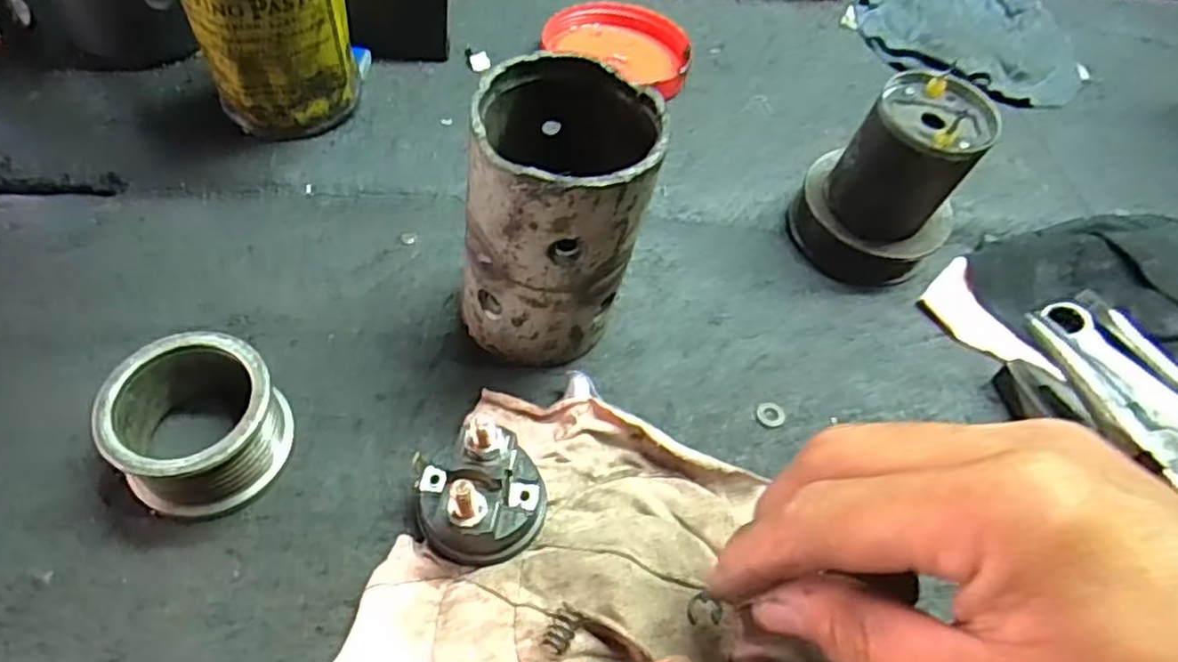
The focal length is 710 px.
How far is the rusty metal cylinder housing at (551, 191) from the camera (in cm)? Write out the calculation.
Endpoints: (567, 53), (549, 367)
Real size ≈ 12.4 cm
Apparent size = √((567 - 549)² + (367 - 53)²) = 315 px
Depth = focal length · real size / apparent size = 710 · 12.4 / 315 = 27.9 cm
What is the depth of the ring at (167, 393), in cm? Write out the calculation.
Endpoints: (89, 424), (295, 424)
Real size ≈ 7.7 cm
Apparent size = 295 - 89 = 206 px
Depth = focal length · real size / apparent size = 710 · 7.7 / 206 = 26.5 cm
